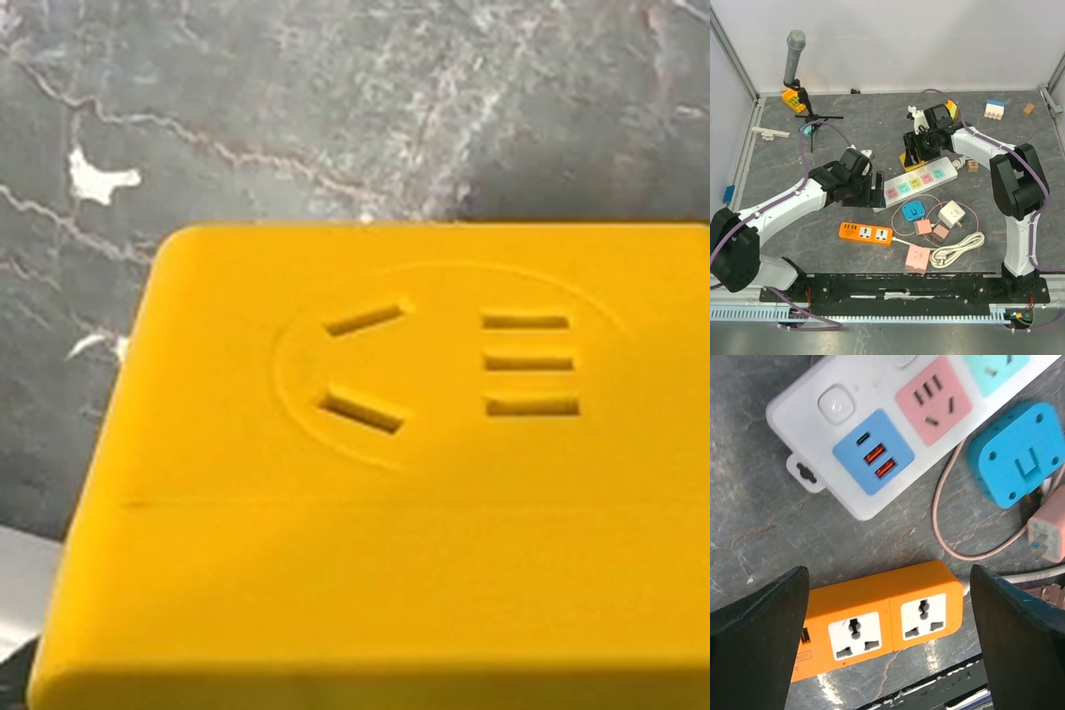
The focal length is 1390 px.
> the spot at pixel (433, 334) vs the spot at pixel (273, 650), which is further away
The spot at pixel (433, 334).
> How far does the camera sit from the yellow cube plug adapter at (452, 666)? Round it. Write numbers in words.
Nine centimetres.
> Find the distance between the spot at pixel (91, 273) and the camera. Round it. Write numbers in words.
Nineteen centimetres.
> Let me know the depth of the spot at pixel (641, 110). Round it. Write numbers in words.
Sixteen centimetres.
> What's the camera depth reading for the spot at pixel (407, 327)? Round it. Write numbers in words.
Twelve centimetres.
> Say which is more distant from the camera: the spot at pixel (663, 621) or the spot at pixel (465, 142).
The spot at pixel (465, 142).
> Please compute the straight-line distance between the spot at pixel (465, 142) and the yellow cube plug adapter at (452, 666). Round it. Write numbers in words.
Nine centimetres.
